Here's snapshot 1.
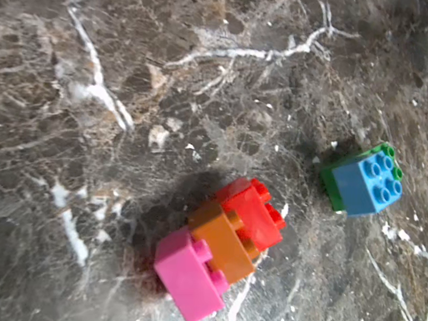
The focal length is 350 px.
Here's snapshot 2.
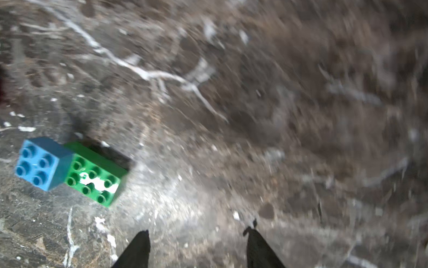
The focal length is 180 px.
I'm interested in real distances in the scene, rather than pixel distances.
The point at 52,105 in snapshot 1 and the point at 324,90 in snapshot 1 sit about 0.228 meters from each other.
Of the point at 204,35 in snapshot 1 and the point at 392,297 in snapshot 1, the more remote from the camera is the point at 392,297 in snapshot 1.
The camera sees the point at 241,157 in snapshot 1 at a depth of 0.242 meters.
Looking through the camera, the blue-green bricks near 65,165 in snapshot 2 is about 0.152 meters away.
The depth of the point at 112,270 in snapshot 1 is 0.167 meters.
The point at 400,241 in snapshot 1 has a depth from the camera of 0.336 meters.
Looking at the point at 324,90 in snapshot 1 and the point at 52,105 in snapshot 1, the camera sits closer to the point at 52,105 in snapshot 1.
